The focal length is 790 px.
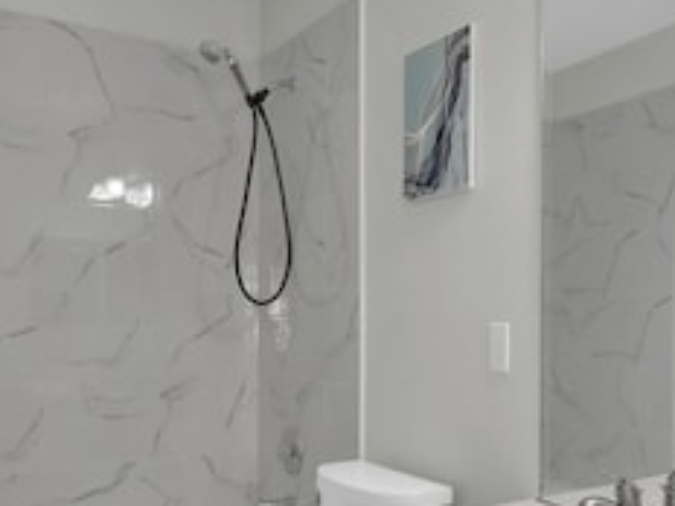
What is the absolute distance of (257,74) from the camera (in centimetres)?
331

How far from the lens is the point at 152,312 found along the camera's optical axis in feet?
10.1

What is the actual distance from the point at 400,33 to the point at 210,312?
55.2 inches

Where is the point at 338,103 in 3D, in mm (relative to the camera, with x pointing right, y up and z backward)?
(30, 469, -2618)

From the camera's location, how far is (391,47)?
90.8 inches

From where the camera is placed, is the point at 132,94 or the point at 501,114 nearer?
the point at 501,114

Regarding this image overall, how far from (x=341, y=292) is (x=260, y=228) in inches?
30.3

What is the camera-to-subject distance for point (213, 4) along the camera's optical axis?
326 centimetres

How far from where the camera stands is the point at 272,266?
316cm

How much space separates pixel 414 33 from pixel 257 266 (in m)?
1.33

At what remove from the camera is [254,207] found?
127 inches

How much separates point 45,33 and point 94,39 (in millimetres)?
152

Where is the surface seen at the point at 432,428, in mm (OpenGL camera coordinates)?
(259, -468, -2042)

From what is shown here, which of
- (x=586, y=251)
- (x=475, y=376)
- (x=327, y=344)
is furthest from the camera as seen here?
(x=327, y=344)

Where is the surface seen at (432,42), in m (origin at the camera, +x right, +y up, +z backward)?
(0.26, 0.54, -2.10)

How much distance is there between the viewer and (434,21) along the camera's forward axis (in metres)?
2.10

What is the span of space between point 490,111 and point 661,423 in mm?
853

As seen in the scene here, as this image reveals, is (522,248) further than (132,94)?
No

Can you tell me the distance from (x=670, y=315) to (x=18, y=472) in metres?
2.33

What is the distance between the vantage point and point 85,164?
9.94 ft

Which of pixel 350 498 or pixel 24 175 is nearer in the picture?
pixel 350 498

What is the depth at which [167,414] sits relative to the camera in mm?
3073

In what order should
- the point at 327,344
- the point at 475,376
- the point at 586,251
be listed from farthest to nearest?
1. the point at 327,344
2. the point at 475,376
3. the point at 586,251
